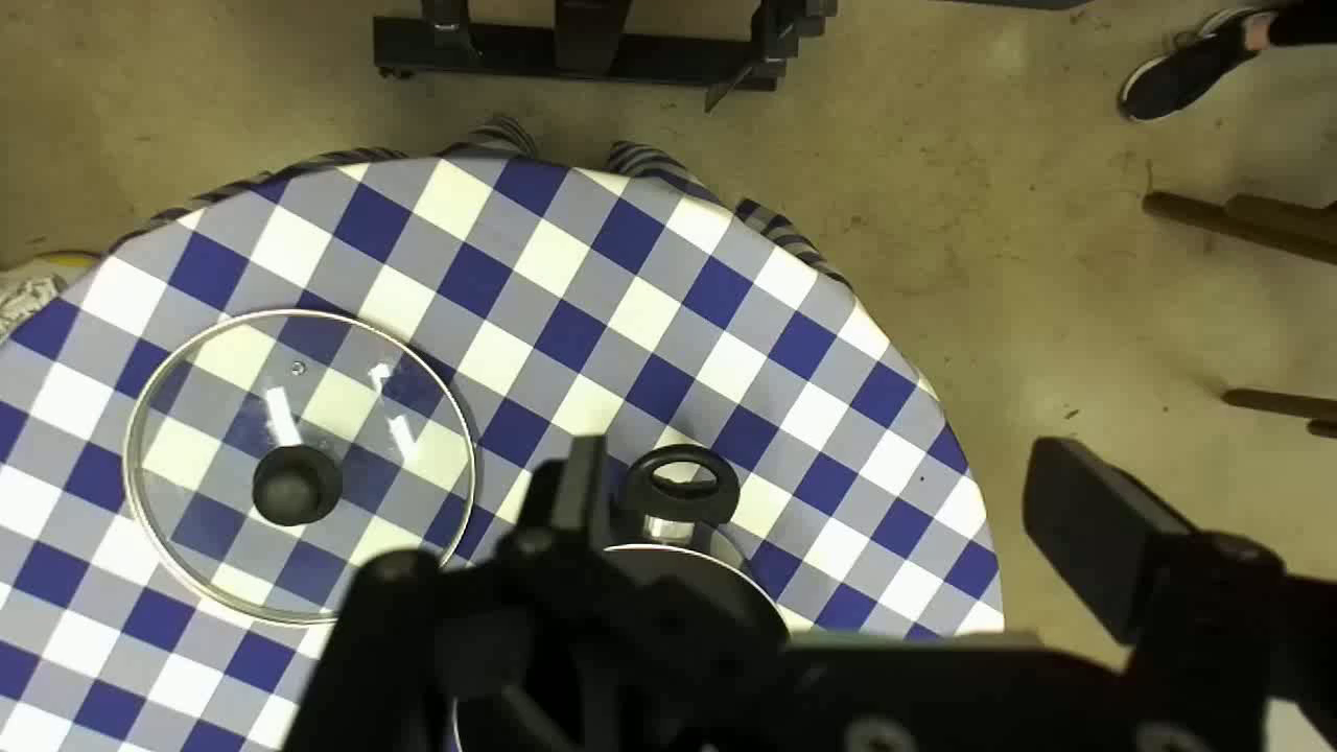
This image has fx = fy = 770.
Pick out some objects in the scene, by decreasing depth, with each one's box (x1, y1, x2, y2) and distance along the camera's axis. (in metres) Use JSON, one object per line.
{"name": "black shoe", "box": [1119, 9, 1258, 122], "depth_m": 1.317}
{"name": "blue checkered tablecloth", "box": [0, 155, 1003, 752], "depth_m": 0.570}
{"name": "glass pot lid", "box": [122, 309, 475, 625], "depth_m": 0.531}
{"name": "black cooking pot", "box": [454, 445, 789, 750], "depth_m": 0.520}

